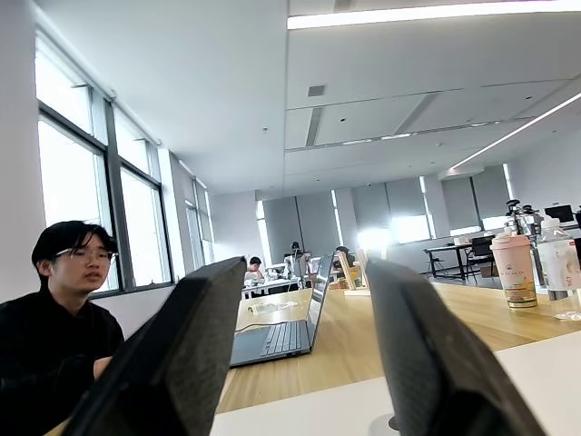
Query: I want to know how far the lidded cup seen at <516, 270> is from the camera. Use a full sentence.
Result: From the viewpoint of this photo, the lidded cup seen at <516, 270> is 58.8 cm away.
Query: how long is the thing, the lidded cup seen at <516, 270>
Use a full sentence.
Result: Based on the photo, the length of the lidded cup seen at <516, 270> is estimated at 16.1 cm.
